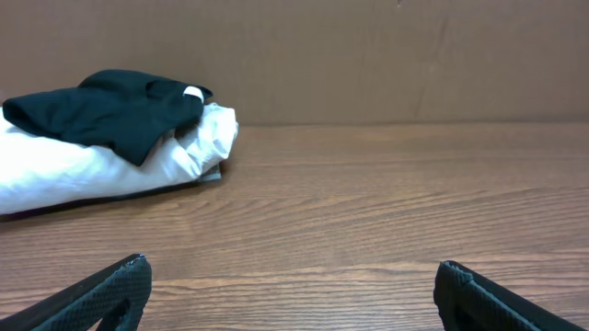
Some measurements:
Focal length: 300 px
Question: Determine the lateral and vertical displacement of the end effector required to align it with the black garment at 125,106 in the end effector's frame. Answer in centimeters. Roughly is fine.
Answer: 23 centimeters left / 3 centimeters down

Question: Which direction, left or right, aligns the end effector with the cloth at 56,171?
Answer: left

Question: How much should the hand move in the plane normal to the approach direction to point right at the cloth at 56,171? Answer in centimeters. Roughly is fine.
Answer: 26 centimeters left / 8 centimeters down

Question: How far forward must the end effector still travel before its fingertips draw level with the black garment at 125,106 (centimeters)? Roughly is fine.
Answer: about 32 centimeters

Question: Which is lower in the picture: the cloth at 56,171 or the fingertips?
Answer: the fingertips

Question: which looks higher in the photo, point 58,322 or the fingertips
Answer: the fingertips

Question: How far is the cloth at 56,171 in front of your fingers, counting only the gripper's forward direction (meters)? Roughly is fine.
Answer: about 0.22 meters

